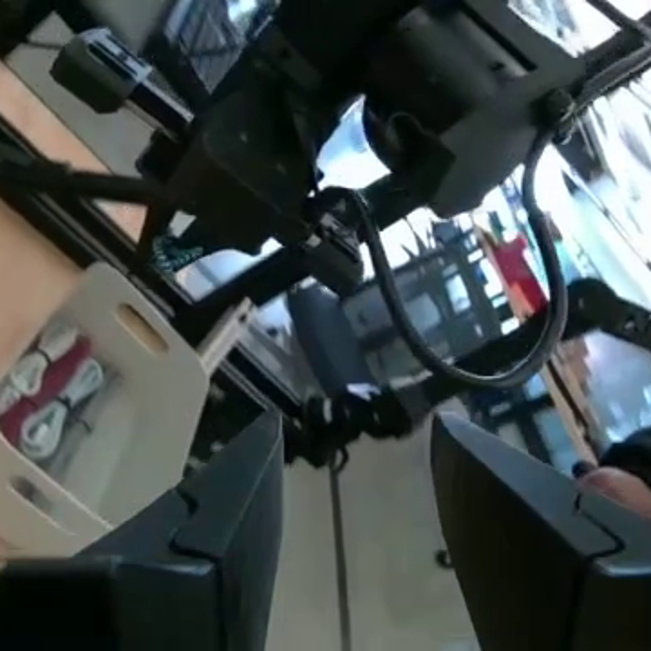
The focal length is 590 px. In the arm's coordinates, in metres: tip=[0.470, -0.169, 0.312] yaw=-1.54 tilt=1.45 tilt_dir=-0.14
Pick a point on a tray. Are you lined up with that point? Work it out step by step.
Tray: at (107, 344)
Going straight down, the gripper lands: left of the image
Error right in the image ≈ 0.058 m
Error up in the image ≈ 0.327 m
Image right, in the arm's axes = (cos(yaw), sin(yaw)) = (cos(-1.54), sin(-1.54)) = (0.031, -1.000)
Image up, in the arm's axes = (-sin(yaw), cos(yaw)) = (1.000, 0.031)
Move = error right * image right + error up * image up = 0.058 * (0.031, -1.000) + 0.327 * (1.000, 0.031) = (0.329, -0.048) m
Goal = tip + move = (0.470, -0.169) + (0.329, -0.048) = (0.799, -0.217) m
Distance to move = sqrt(0.329^2 + (-0.048)^2) = 0.332 m
Lined up (within 0.02 m)? 0.332 >= 0.02, so no
